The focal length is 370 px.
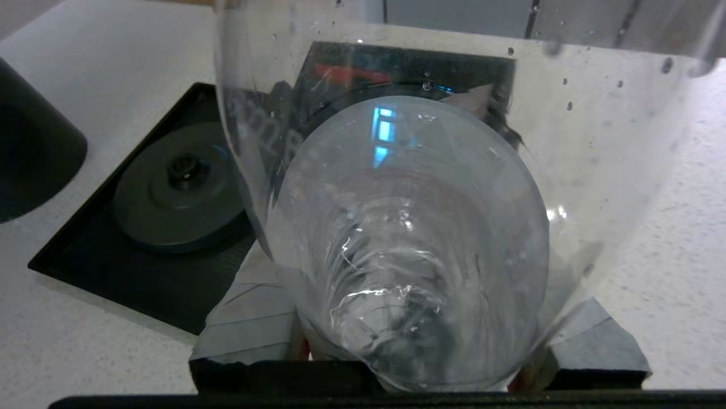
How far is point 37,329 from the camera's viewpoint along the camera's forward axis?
27.9 centimetres

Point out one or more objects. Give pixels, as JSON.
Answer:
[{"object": "bottle", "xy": [409, 239]}]

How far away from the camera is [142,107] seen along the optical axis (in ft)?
1.42

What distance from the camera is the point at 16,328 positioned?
28.1 centimetres

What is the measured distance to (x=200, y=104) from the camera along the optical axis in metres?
0.41

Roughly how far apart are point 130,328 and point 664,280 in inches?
15.31

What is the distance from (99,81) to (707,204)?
67.1cm

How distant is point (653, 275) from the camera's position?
0.26m

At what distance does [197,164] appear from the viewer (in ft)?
1.06

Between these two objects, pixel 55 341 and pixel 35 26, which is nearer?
pixel 55 341

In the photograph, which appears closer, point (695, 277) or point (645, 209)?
point (695, 277)

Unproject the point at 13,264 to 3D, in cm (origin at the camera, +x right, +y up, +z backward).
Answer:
(-31.1, -5.1, -31.6)

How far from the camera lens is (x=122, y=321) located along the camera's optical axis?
27.6 centimetres

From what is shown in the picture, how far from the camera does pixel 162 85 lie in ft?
1.50

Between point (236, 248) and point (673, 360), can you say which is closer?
point (673, 360)

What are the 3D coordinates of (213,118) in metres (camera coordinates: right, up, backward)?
(-0.167, 0.096, -0.395)

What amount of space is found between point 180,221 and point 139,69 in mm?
310

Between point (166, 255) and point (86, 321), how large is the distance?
7.4 cm
